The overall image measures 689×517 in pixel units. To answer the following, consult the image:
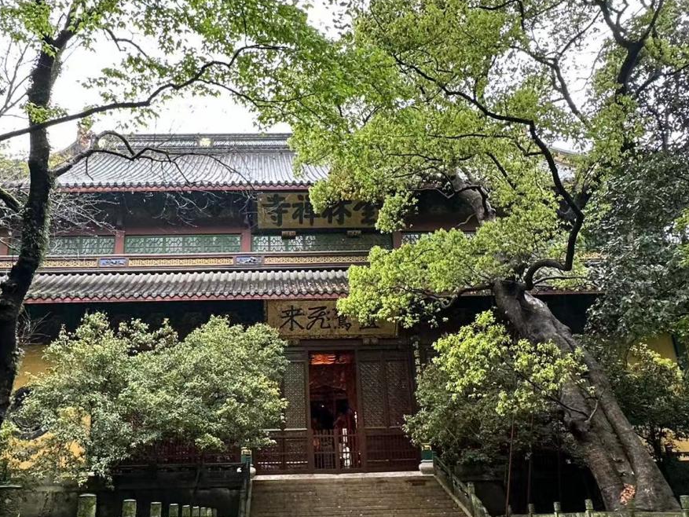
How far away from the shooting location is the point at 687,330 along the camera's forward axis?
32.8ft

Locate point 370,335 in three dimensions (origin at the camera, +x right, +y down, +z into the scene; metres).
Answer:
(0.60, 1.95, 13.70)

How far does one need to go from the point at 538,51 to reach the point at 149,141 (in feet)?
45.3

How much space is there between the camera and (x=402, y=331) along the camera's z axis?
13.9 m

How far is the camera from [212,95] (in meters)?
5.68

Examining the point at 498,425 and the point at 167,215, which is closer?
the point at 498,425

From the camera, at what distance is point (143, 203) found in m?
14.7

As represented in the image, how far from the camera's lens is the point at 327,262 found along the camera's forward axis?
49.7 ft

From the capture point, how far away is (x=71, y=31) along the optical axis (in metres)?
5.50

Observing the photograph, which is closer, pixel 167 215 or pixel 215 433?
pixel 215 433

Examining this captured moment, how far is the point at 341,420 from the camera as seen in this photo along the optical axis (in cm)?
1902

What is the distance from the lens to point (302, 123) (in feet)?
18.1

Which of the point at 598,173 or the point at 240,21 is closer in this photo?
the point at 240,21

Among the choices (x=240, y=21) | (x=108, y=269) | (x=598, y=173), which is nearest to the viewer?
(x=240, y=21)

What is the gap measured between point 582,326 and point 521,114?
7.66 m

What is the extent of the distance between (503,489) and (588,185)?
20.0ft

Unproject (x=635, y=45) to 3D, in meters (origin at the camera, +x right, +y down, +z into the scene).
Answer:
(4.68, -3.45, 9.90)

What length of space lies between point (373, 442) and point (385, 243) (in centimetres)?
567

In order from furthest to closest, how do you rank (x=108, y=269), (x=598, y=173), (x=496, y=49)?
(x=108, y=269)
(x=598, y=173)
(x=496, y=49)

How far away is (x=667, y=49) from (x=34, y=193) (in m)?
10.3

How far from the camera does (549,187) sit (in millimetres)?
11475

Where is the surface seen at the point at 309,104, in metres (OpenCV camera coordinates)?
(-0.36, -1.47, 5.40)

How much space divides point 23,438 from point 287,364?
5.35 meters
